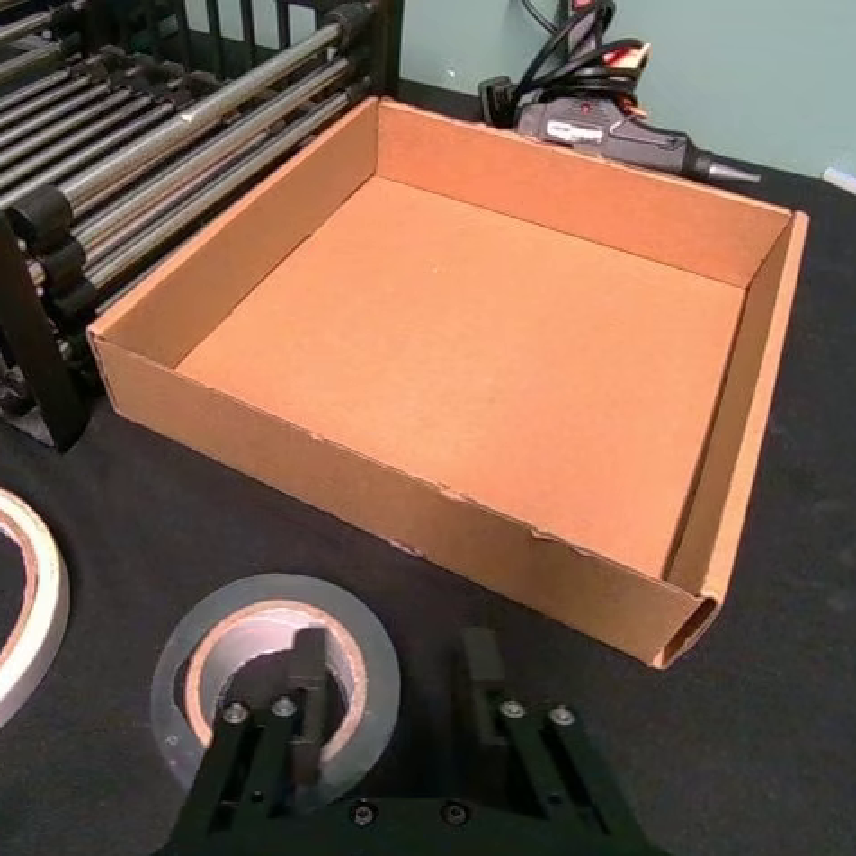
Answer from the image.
width (the brown box): 20.2 centimetres.
the brown box depth (from camera): 21.5 centimetres.
Euclidean the silver tape at (195,675)–the brown box at (249,423): 7.4 centimetres.
